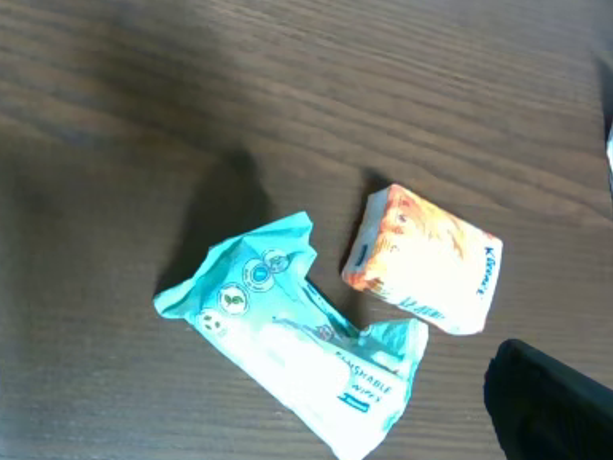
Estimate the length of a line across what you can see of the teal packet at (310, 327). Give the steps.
Real size ≈ 10.6 cm
Edges: (211, 246), (405, 404)
Apparent size = sqrt((405 - 211)^2 + (404 - 246)^2) = 250 px
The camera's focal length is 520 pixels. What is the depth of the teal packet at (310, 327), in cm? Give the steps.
Depth = focal length * real size / apparent size = 520 * 10.6 / 250 = 22.0 cm
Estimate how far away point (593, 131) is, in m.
0.364
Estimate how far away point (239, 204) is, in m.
0.266
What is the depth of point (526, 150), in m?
0.339
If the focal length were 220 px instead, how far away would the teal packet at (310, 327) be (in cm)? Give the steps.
Depth = focal length * real size / apparent size = 220 * 10.6 / 250 = 9.3 cm
